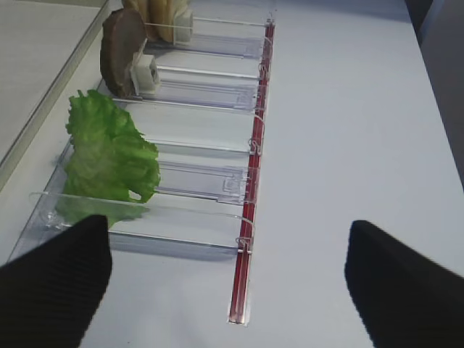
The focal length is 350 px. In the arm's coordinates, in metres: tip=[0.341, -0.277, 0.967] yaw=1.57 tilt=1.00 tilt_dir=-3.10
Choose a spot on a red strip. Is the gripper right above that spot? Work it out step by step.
Red strip: pixel (243, 257)
Spot straight below the gripper: (245, 332)
Offset right in the image ≈ 0.000 m
Offset up in the image ≈ 0.056 m
Image right, in the arm's axes = (cos(yaw), sin(yaw)) = (cos(1.57), sin(1.57)) = (0.001, 1.000)
Image up, in the arm's axes = (-sin(yaw), cos(yaw)) = (-1.000, 0.001)
Move = offset right * image right + offset up * image up = 0.000 * (0.001, 1.000) + 0.056 * (-1.000, 0.001) = (-0.056, 0.000) m
Goal = tip + move = (0.341, -0.277) + (-0.056, 0.000) = (0.285, -0.277) m
Length of the move = sqrt((-0.056)^2 + 0.000^2) = 0.056 m
Lined up (within 0.02 m)? 0.056 >= 0.02, so no
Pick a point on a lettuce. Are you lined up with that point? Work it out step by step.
Lettuce: pixel (112, 164)
Spot straight below the gripper: (245, 332)
Offset right in the image ≈ -0.104 m
Offset up in the image ≈ 0.112 m
Image right, in the arm's axes = (cos(yaw), sin(yaw)) = (cos(1.57), sin(1.57)) = (0.001, 1.000)
Image up, in the arm's axes = (-sin(yaw), cos(yaw)) = (-1.000, 0.001)
Move = offset right * image right + offset up * image up = -0.104 * (0.001, 1.000) + 0.112 * (-1.000, 0.001) = (-0.112, -0.104) m
Goal = tip + move = (0.341, -0.277) + (-0.112, -0.104) = (0.229, -0.381) m
Length of the move = sqrt((-0.112)^2 + (-0.104)^2) = 0.153 m
Lined up (within 0.02 m)? 0.153 >= 0.02, so no
